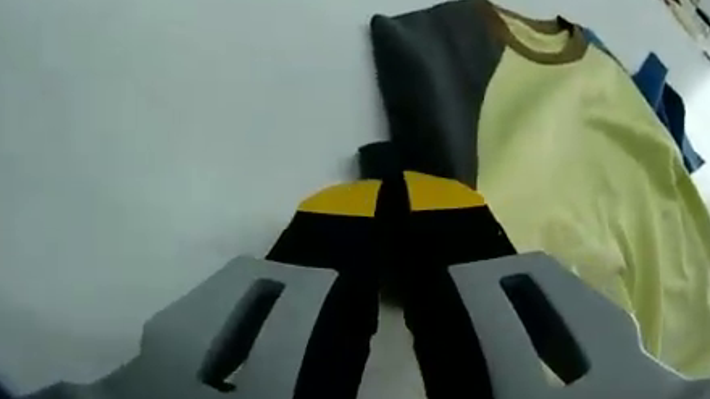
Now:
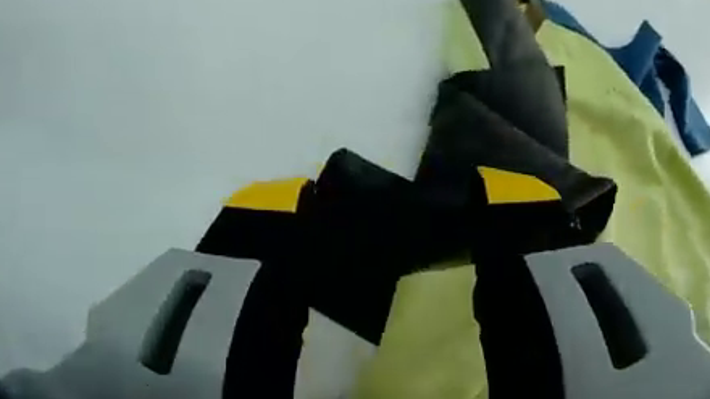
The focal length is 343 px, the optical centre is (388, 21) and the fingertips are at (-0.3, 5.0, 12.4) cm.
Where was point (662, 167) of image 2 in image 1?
[676, 185]
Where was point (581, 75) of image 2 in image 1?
[616, 100]
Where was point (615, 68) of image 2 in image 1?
[640, 96]
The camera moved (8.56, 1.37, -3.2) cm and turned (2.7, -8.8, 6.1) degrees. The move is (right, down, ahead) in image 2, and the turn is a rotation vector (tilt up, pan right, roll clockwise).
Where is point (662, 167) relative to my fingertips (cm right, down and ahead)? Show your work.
Same point in image 1: (676, 185)
Lens distortion: too large to triangulate
Estimated depth ~ 17.9 cm
Right of the camera ~ 20.8 cm
Down from the camera ~ 11.0 cm
From the fingertips = (right, down, depth) - fingertips = (20.8, 11.0, 17.9) - (-0.3, 5.0, 12.4) = (21.1, 6.0, 5.5) cm
Would the fingertips close on that exact spot? no
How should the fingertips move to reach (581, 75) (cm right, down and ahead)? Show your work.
Same point in image 1: (616, 100)
Lens distortion: too large to triangulate
Estimated depth ~ 23.8 cm
Right of the camera ~ 15.3 cm
Down from the camera ~ 4.2 cm
From the fingertips = (right, down, depth) - fingertips = (15.3, 4.2, 23.8) - (-0.3, 5.0, 12.4) = (15.6, -0.8, 11.4) cm
Would the fingertips close on that exact spot? no
